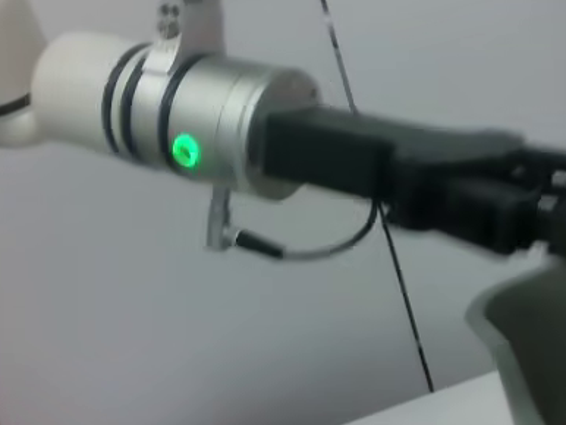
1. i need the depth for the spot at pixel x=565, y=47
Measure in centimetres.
75.9
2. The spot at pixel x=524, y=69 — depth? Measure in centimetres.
76.2
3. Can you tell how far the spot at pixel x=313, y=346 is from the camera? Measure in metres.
0.810
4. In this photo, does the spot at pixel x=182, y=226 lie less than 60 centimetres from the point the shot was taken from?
no
